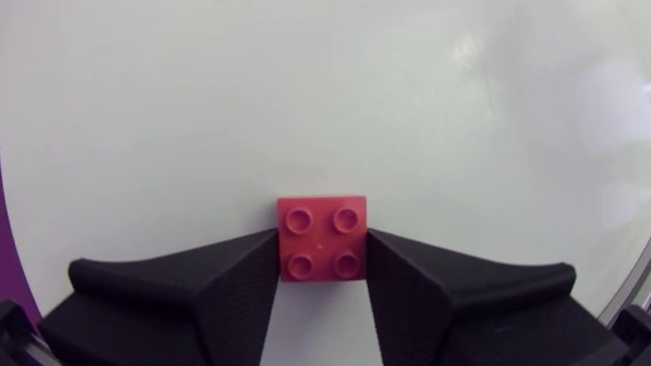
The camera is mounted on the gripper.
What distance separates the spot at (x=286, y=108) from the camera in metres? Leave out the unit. 0.119
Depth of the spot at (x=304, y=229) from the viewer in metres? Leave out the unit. 0.096
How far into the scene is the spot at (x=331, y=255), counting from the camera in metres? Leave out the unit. 0.098
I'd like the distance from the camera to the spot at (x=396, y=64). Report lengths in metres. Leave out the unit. 0.122
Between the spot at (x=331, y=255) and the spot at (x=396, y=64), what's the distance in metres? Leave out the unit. 0.089
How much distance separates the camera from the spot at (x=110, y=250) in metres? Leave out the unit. 0.112
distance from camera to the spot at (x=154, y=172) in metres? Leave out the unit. 0.115
